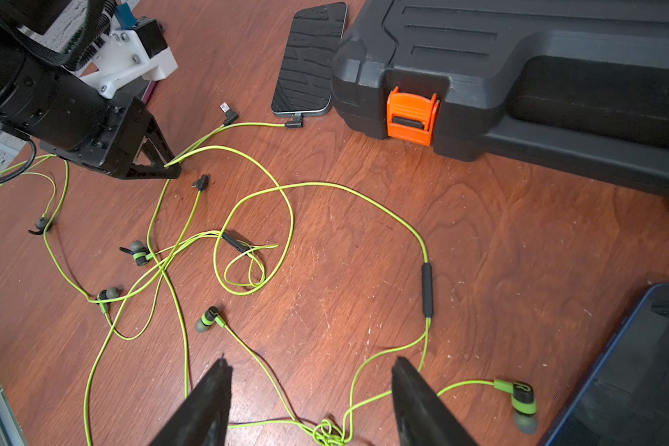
[request] Which side of the fingers is the earbud at column 524, row 402 on, and how far over?
A) right by 122 mm
B) left by 122 mm
[reply] A
[request] Is the black case at column 570, row 70 left or right of the robot hand?
A) right
B) left
[reply] A
[request] How much should the hand move up or down, in its own frame, to line up with the black case at column 570, row 70?
A) down by 87 mm
B) up by 87 mm
[reply] B
[request] Would the black case at column 570, row 70 remain out ahead of the end effector after it moves 60 mm forward?
A) No
B) Yes
[reply] B
